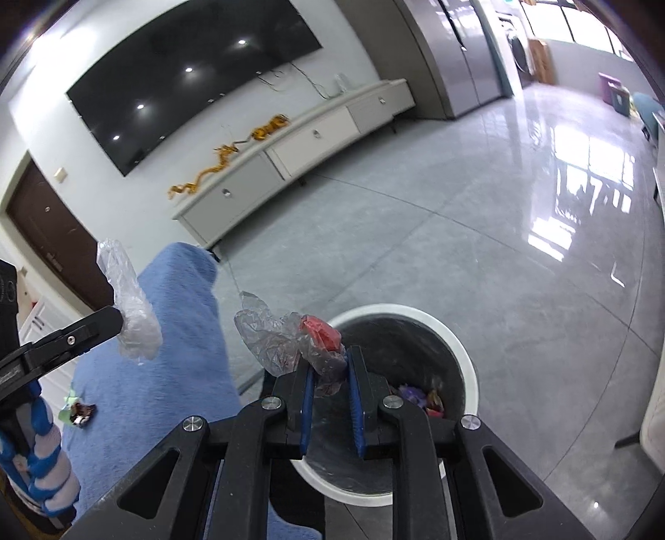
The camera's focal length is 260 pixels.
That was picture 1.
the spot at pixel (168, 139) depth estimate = 45.5 in.
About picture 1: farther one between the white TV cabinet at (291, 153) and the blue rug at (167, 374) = The white TV cabinet.
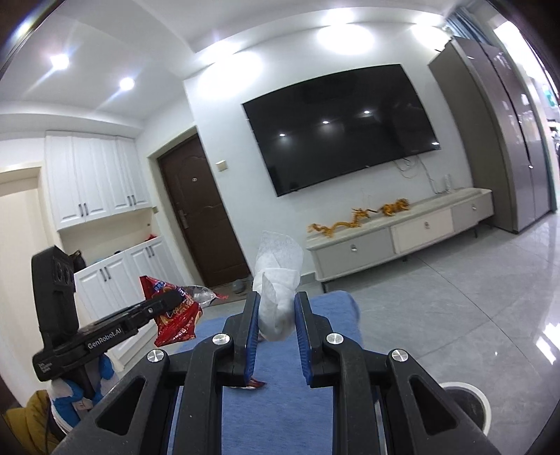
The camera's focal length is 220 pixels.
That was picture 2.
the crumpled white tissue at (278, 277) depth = 5.2 in.
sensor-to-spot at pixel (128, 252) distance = 73.6 in.
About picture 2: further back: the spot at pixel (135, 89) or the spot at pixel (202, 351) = The spot at pixel (135, 89).
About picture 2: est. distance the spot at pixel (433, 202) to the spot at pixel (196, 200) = 101.8 in.
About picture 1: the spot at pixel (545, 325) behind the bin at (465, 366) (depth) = 8.8 in.
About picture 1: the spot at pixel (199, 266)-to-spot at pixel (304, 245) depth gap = 23.3 in.
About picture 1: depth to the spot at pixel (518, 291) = 21.5 in.
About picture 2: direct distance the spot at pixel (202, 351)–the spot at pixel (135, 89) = 105.8 in.
